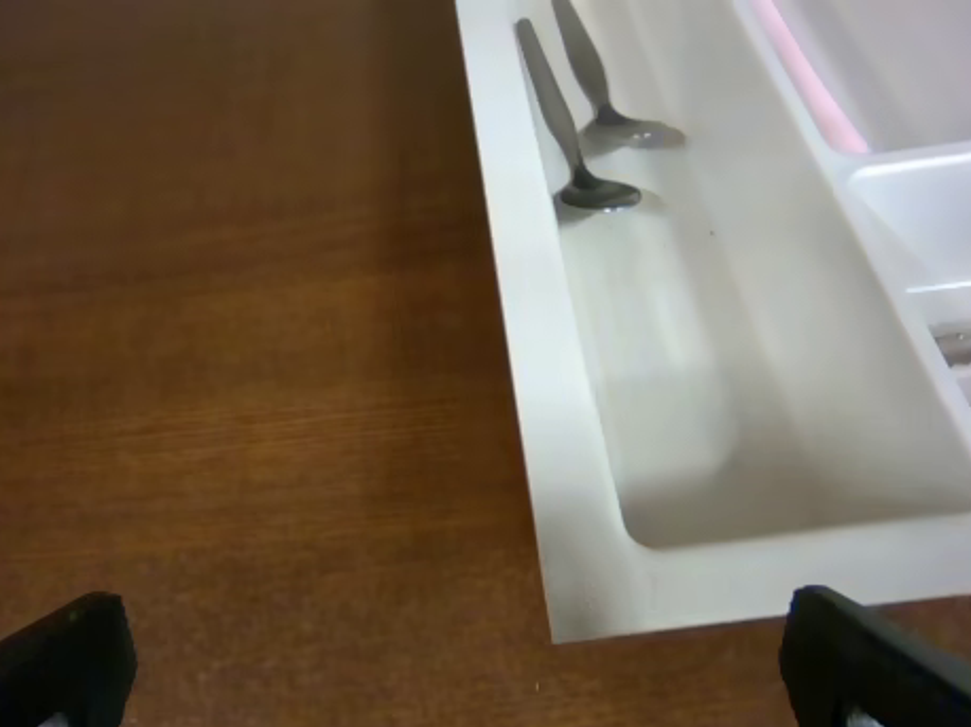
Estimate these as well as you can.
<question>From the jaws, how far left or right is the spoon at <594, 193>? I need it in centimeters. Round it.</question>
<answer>right 5 centimeters</answer>
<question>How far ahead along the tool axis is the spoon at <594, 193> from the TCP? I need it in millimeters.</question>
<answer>184 millimeters</answer>
